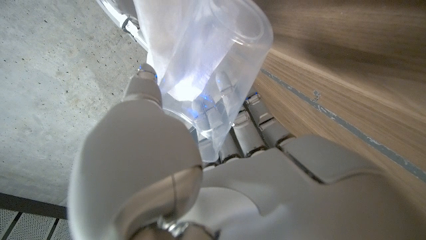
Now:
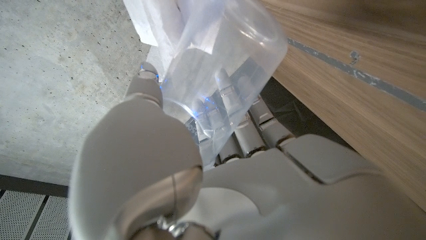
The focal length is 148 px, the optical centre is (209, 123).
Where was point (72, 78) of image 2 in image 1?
[67, 91]
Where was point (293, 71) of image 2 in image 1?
[275, 99]
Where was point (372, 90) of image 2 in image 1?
[333, 123]
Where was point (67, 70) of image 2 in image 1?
[63, 84]
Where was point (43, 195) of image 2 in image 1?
[16, 212]
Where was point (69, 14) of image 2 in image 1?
[73, 34]
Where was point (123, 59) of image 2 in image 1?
[120, 76]
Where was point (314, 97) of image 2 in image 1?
[293, 124]
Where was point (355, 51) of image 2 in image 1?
[316, 90]
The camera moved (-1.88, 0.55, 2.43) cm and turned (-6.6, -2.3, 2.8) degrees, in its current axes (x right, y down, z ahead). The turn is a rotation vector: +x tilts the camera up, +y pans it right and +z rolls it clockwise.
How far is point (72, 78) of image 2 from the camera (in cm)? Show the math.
In image 1: (67, 91)
Lens distortion: small
Without the rotation = (67, 91) rotated by (6.6, 2.3, -2.8) degrees = (72, 81)
Parallax in y = 81 - 78 = 3 px, too small to triangulate
Estimated depth ≈ 70.6 cm
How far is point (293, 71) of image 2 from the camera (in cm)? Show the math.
In image 1: (275, 99)
Lens distortion: small
Without the rotation = (275, 99) rotated by (6.6, 2.3, -2.8) degrees = (282, 77)
Parallax in x = 282 - 293 = -11 px
Pixels from centre = 282 - 209 = 73 px
Depth = (focal length × move right - pixels from centre × move ahead) / parallax = (148 × (-1.88) - 73 × 2.43) / (-11) = (-278.24 - 177.39) / (-11) = -455.63 / (-11) = 41.4 cm
